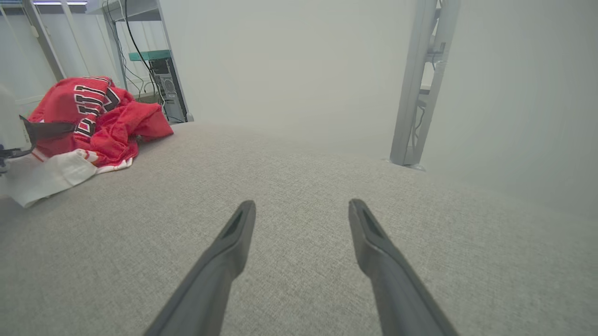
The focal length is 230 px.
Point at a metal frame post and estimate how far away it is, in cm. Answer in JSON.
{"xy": [416, 93], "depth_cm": 49.7}
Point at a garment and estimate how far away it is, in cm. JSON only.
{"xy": [98, 119], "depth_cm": 31.2}
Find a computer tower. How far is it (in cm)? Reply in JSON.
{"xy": [166, 88], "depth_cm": 159.9}
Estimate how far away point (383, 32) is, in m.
0.479
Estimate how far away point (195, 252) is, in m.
0.172
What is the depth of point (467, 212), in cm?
20.8
